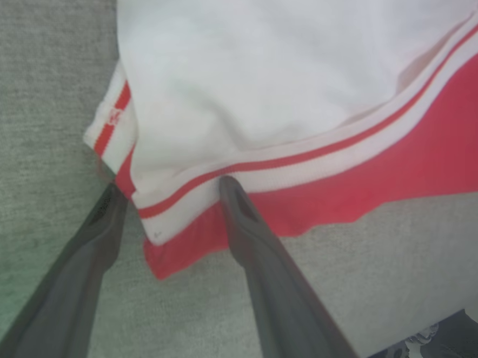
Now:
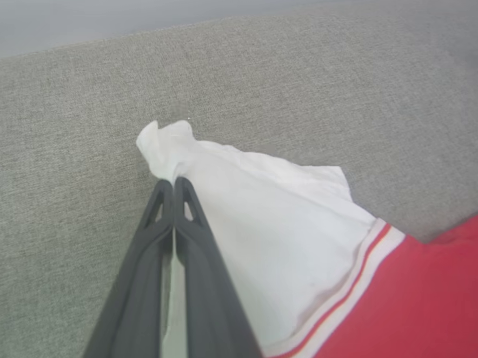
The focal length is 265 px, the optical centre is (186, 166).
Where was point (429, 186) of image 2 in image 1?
out of view
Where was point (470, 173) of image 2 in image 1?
out of view
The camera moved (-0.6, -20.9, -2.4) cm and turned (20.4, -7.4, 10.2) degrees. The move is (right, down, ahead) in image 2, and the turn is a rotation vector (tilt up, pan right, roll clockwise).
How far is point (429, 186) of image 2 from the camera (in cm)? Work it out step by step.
In image 1: out of view, so can't triangulate
Depth ≈ 19.4 cm
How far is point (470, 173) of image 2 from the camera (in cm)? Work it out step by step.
In image 1: out of view, so can't triangulate
Depth ≈ 20.3 cm
